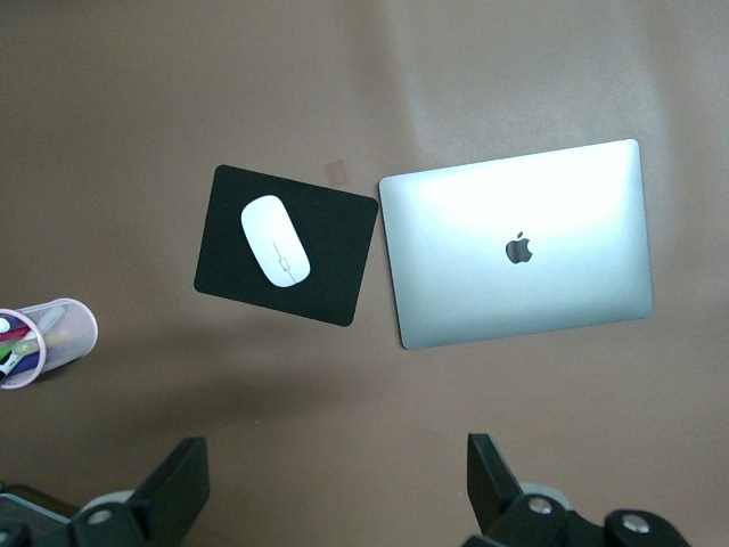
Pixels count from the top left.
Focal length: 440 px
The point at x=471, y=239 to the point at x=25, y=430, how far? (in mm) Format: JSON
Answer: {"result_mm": 641}
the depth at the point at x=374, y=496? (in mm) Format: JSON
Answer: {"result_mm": 572}
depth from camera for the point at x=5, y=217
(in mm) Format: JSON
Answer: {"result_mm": 564}
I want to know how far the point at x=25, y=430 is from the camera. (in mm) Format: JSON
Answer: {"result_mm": 593}
